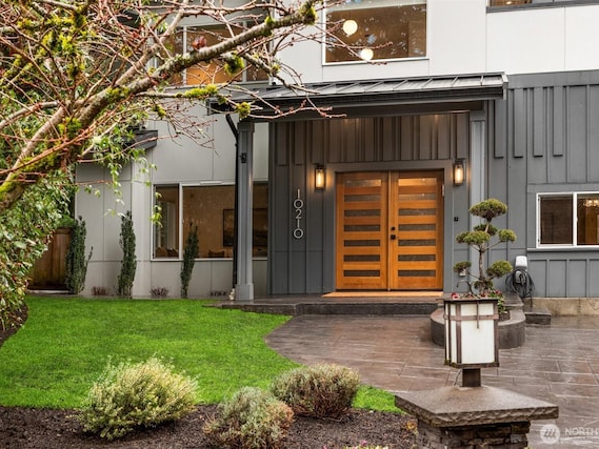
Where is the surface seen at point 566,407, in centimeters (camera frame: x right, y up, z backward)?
(220, -151, -521)

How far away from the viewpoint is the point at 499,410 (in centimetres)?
323

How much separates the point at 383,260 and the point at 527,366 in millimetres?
5710

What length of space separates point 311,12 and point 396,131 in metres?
9.63

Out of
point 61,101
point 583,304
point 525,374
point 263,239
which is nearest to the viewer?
point 61,101

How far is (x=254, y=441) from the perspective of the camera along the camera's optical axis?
4114mm

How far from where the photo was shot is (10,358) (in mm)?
6733

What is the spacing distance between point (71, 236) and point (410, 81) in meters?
7.77

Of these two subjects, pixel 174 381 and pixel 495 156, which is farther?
pixel 495 156

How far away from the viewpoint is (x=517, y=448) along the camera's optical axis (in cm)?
338

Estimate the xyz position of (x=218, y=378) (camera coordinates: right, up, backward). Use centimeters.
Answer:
(-79, -149, -614)

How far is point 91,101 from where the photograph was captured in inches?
112

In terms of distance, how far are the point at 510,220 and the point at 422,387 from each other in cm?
602

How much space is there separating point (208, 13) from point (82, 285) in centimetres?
1148

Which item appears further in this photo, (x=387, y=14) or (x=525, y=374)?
(x=387, y=14)

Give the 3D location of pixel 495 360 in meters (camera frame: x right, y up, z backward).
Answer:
(1.05, -0.72, -3.38)

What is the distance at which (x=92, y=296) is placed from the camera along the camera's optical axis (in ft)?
44.3

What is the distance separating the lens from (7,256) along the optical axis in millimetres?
4795

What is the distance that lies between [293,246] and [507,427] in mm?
9139

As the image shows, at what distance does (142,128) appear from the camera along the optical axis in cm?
1326

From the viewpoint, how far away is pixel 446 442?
3326 mm

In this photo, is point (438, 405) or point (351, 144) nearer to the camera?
point (438, 405)

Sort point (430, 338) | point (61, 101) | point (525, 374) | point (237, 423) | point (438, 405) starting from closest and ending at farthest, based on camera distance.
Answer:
point (61, 101) → point (438, 405) → point (237, 423) → point (525, 374) → point (430, 338)
